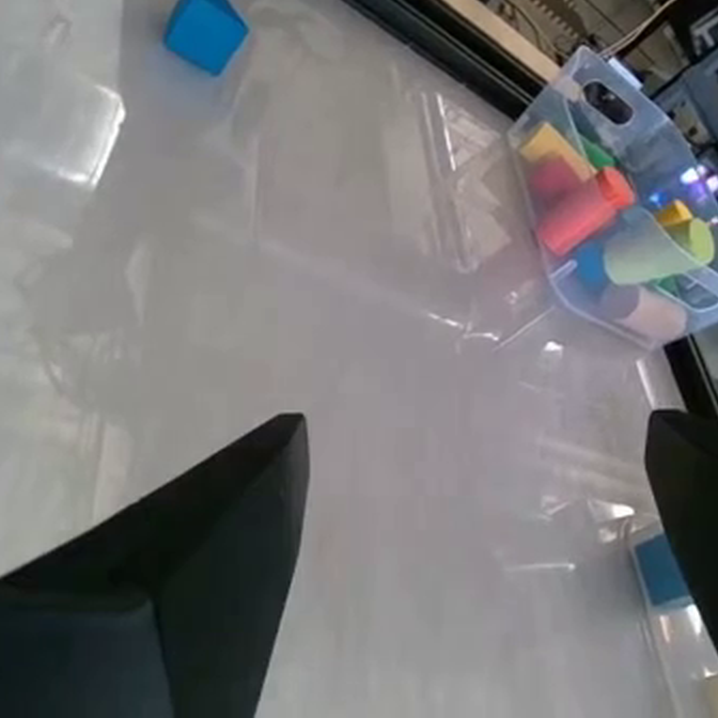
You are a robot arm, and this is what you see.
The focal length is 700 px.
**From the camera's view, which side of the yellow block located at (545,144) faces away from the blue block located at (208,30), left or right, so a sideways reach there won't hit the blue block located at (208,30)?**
right

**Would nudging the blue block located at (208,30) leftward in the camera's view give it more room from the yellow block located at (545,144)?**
yes

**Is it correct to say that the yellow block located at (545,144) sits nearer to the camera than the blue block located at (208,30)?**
no

